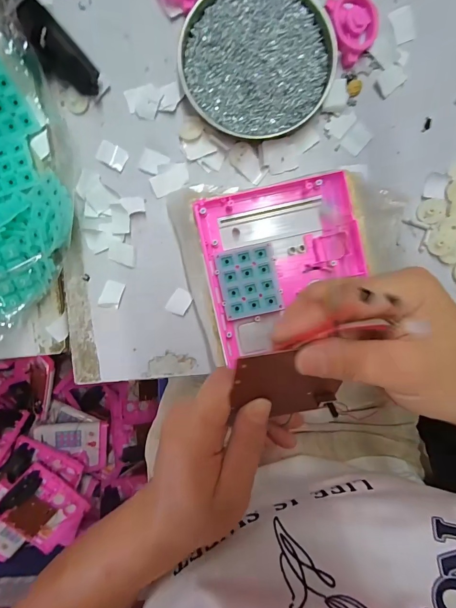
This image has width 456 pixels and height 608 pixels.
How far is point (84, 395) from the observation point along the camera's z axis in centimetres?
89.6

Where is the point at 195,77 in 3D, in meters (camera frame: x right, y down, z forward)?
(-0.030, -0.207, 0.290)

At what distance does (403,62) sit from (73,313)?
40.0 cm

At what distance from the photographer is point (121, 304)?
32.0 centimetres

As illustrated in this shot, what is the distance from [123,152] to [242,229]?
14.0cm

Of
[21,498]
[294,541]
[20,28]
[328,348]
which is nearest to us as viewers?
[328,348]

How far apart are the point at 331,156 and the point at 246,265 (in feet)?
0.47

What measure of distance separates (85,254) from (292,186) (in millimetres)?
208

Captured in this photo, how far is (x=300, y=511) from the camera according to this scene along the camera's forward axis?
23.5cm

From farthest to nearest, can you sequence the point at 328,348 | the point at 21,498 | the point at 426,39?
the point at 21,498 → the point at 426,39 → the point at 328,348

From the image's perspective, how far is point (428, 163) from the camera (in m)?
0.31

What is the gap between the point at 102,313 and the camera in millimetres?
322

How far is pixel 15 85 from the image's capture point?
272mm

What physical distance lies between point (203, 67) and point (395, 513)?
0.38 meters

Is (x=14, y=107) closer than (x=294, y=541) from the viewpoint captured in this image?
No

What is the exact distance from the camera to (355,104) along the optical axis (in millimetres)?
308

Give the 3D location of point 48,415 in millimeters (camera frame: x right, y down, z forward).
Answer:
(-429, 265, 773)

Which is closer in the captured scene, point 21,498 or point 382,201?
point 382,201

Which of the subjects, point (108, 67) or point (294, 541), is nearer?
point (294, 541)

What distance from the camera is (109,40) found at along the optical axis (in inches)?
11.79

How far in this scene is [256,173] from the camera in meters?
0.31

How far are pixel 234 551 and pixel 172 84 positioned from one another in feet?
1.28

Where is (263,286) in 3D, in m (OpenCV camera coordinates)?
(0.031, -0.016, 0.282)
